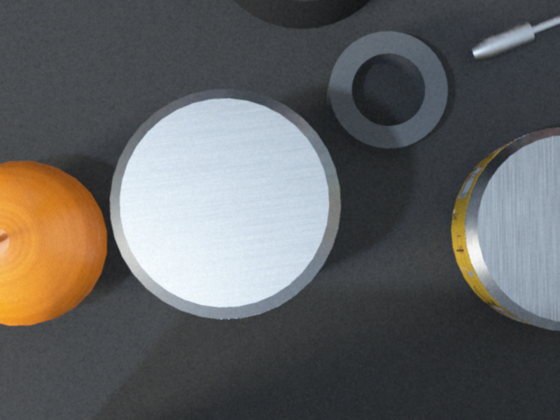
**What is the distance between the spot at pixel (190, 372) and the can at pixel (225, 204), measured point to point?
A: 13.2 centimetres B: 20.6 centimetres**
A

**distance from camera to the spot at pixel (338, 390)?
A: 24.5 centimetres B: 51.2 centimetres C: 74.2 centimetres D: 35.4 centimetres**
D

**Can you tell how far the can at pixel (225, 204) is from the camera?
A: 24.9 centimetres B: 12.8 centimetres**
A

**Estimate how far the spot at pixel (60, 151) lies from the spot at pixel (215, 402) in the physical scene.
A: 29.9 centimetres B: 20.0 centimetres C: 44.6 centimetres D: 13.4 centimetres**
D

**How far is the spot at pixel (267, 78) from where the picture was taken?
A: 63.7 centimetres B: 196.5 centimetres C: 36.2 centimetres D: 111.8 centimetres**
C

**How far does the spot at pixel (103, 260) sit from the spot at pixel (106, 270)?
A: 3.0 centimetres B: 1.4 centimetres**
A

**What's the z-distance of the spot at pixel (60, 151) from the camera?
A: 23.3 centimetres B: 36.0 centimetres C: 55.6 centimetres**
B

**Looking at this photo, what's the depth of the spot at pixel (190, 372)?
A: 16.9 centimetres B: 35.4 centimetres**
B

